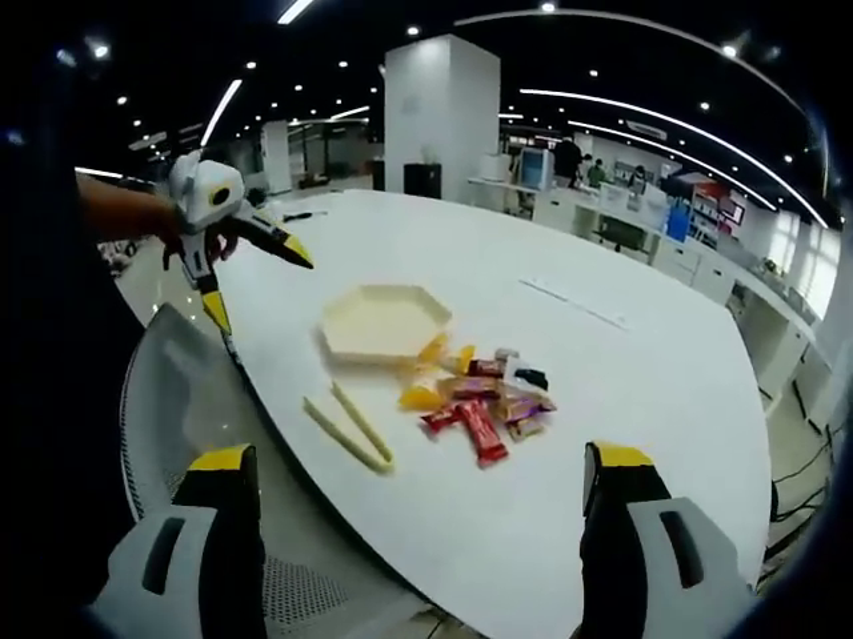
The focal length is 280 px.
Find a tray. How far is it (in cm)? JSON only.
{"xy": [380, 322], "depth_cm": 48.2}
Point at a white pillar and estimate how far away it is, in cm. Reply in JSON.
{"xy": [431, 89], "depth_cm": 229.5}
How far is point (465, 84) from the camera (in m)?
2.26
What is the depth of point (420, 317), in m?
0.49
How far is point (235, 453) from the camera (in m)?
0.09
